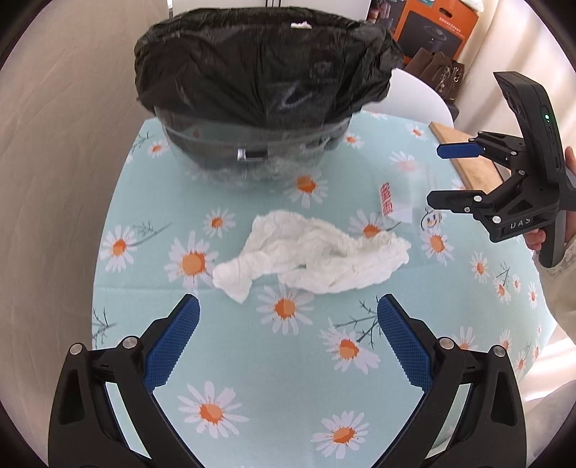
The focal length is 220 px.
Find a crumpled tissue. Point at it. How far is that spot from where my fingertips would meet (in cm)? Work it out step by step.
Where the fingertips would meet: pixel (286, 292), depth ~ 13.1 cm
Crumpled tissue: pixel (313, 252), depth ~ 20.9 cm
Forward = object depth - fingertip depth = 20.9 - 13.1 = 7.8 cm
Right of the fingertips ~ 2.5 cm
Down from the fingertips ~ -1.8 cm
Total distance = sqrt(forward**2 + right**2 + down**2) = sqrt(7.8**2 + 2.5**2 + (-1.8)**2) = 8.4 cm
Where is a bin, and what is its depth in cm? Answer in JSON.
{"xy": [262, 83], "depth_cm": 11.6}
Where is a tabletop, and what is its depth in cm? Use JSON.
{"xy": [288, 377], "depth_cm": 17.5}
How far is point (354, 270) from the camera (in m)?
0.20
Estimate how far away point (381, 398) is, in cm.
16.7
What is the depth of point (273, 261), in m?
0.21
